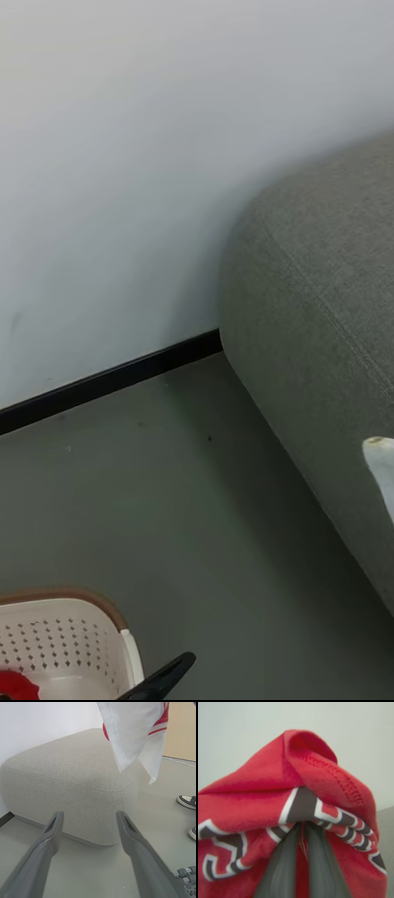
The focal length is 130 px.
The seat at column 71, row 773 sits 43.9cm from the camera.
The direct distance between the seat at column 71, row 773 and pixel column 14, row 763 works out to 24.4cm.
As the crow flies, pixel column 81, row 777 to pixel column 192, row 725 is 173.6cm.
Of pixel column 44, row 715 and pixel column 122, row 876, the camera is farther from pixel column 44, row 715.
